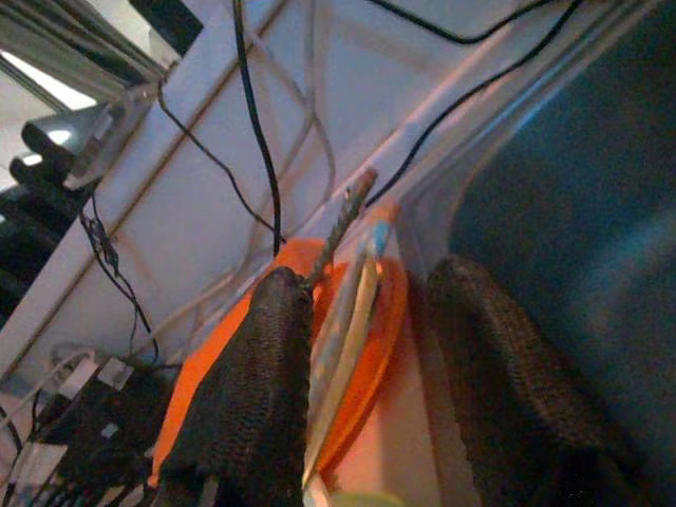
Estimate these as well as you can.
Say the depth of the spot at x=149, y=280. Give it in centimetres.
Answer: 53.3 centimetres
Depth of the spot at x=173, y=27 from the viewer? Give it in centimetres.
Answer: 43.7 centimetres
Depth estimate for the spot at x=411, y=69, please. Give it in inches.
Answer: 15.8 inches
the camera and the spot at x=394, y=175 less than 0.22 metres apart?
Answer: No
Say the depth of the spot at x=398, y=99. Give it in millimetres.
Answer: 417 millimetres
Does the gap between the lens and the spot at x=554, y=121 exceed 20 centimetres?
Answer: Yes
